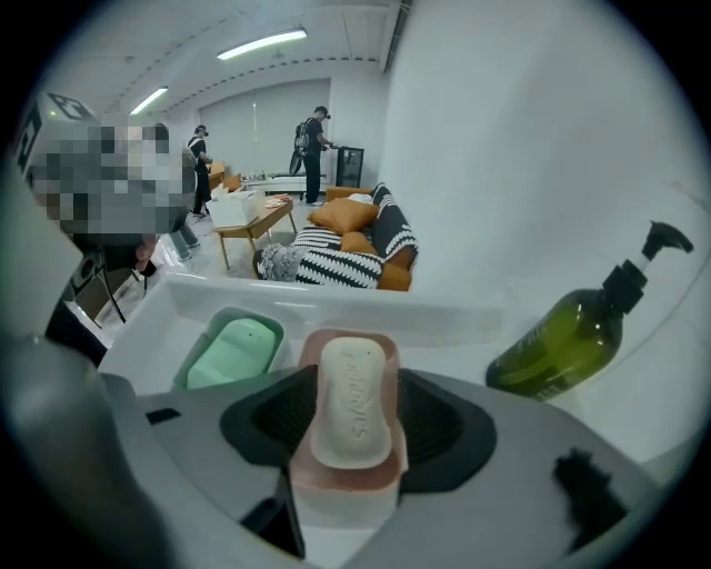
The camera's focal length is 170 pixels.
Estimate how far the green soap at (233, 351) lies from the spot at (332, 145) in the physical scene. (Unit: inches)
128.2 inches
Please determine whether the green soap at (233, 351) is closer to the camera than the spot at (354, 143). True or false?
true
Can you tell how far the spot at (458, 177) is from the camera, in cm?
33.1 centimetres
